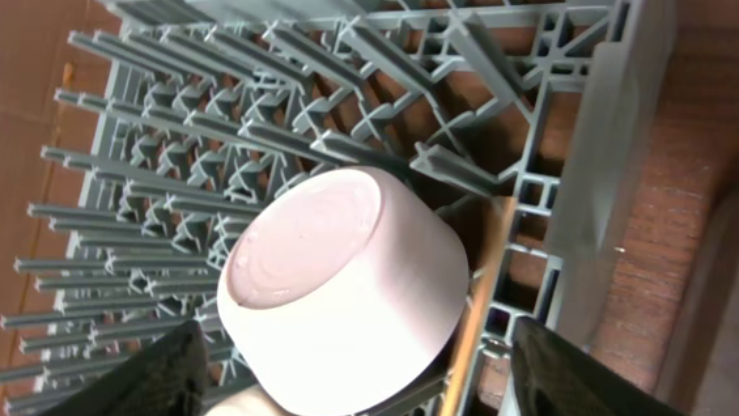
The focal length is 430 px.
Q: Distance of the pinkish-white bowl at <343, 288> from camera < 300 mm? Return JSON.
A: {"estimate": true}
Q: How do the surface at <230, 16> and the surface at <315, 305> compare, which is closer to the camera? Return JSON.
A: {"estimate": "surface at <315, 305>"}
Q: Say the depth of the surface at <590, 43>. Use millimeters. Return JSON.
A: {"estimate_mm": 210}
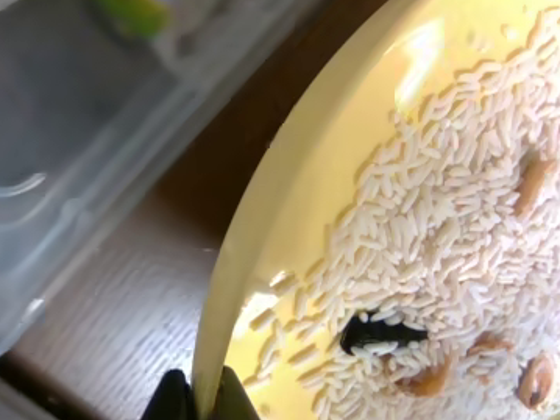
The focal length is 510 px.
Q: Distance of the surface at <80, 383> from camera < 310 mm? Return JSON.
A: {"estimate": true}
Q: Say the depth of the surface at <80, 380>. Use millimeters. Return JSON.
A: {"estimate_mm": 220}
